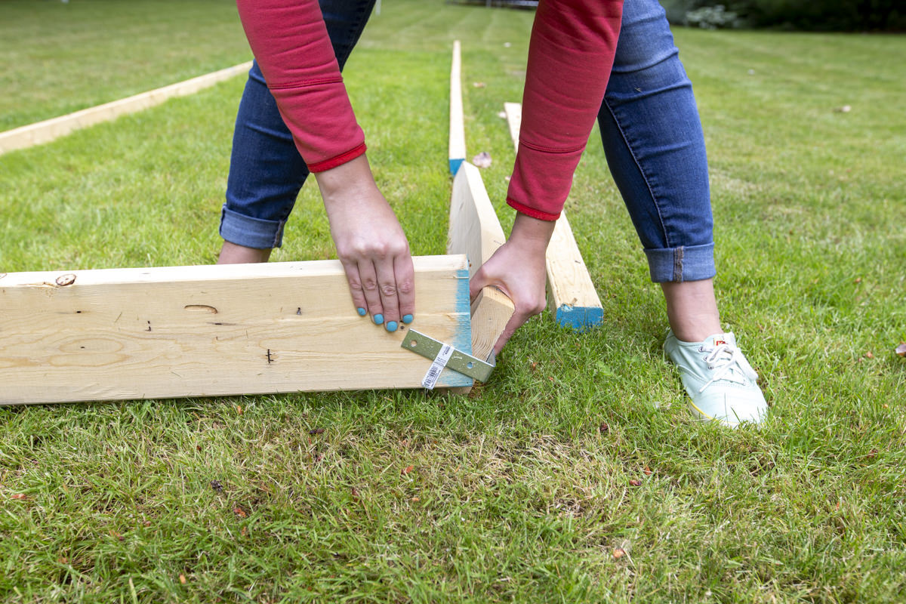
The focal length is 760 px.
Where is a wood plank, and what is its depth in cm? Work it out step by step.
Location: (563, 263)
Endpoints: (509, 103), (585, 328)
Apparent size = sqrt((585 - 509)^2 + (328 - 103)^2) = 237 px
Real size ≈ 54.8 cm
Distance = focal length * real size / apparent size = 760 * 54.8 / 237 = 175.7 cm
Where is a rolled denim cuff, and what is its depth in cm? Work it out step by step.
Location: (681, 263)
Endpoints: (648, 266), (713, 261)
Apparent size = sqrt((713 - 648)^2 + (266 - 261)^2) = 65 px
Real size ≈ 12.4 cm
Distance = focal length * real size / apparent size = 760 * 12.4 / 65 = 145.0 cm
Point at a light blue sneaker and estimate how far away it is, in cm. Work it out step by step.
Location: (717, 380)
Endpoints: (671, 331), (757, 422)
Apparent size = sqrt((757 - 671)^2 + (422 - 331)^2) = 125 px
Real size ≈ 23.4 cm
Distance = focal length * real size / apparent size = 760 * 23.4 / 125 = 142.3 cm
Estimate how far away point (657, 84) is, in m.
1.366
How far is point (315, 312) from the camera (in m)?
1.275
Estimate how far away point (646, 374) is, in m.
1.476
